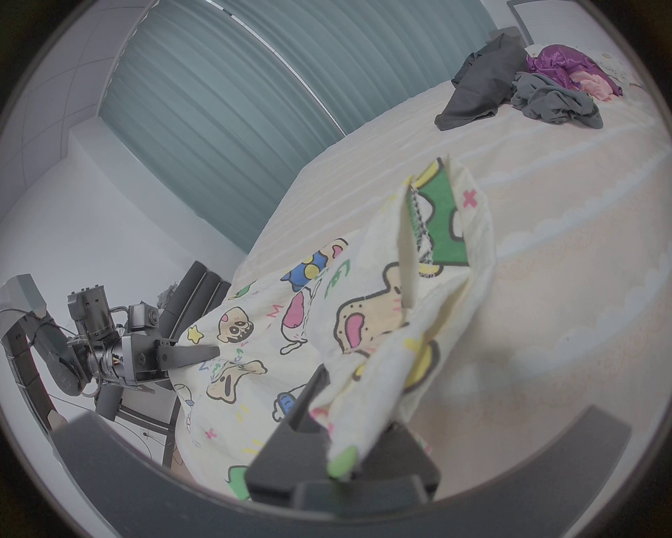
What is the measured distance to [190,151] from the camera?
47.34 inches

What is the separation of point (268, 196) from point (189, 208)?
3.179 ft

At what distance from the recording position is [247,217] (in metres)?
1.818

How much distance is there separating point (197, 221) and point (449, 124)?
2272mm

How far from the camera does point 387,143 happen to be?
0.386 metres

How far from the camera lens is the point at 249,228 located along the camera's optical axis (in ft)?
6.319

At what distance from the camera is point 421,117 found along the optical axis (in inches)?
14.83

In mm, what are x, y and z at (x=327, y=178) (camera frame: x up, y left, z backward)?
(265, 23, -498)

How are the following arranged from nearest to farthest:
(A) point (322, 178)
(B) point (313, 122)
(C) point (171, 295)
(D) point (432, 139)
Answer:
(D) point (432, 139), (A) point (322, 178), (B) point (313, 122), (C) point (171, 295)

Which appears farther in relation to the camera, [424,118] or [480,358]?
[424,118]

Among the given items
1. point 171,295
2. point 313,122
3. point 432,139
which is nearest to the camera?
point 432,139

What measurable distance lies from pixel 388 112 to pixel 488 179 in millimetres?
982

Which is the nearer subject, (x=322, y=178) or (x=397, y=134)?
(x=397, y=134)

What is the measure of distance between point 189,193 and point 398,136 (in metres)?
2.088

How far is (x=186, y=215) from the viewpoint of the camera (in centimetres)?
156.4

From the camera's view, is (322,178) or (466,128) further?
(322,178)

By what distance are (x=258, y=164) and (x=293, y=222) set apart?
1391 millimetres

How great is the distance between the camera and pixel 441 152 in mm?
217

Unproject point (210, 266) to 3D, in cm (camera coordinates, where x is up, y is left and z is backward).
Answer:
(3.2, 134.1, -171.4)

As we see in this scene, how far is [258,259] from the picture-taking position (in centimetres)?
43.9

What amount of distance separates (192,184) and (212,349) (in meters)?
2.062

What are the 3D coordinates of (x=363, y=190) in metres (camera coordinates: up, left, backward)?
(0.135, -0.048, -0.292)

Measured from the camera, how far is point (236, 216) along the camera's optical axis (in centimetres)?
178.6
